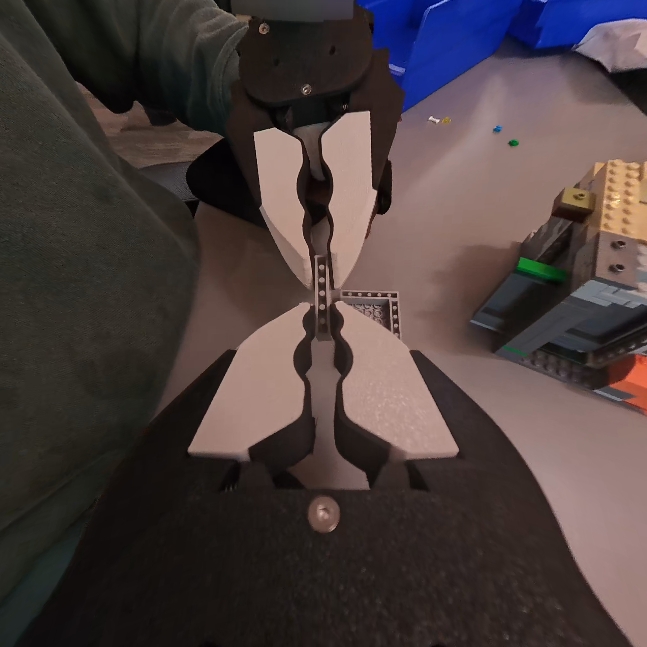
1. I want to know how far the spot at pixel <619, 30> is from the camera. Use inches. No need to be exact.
14
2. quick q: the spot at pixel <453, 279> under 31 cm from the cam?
yes
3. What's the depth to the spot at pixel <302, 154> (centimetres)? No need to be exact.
15
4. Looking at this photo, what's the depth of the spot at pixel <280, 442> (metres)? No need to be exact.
0.07
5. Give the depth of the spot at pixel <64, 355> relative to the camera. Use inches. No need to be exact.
6
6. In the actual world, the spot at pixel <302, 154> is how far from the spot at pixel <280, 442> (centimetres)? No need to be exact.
15
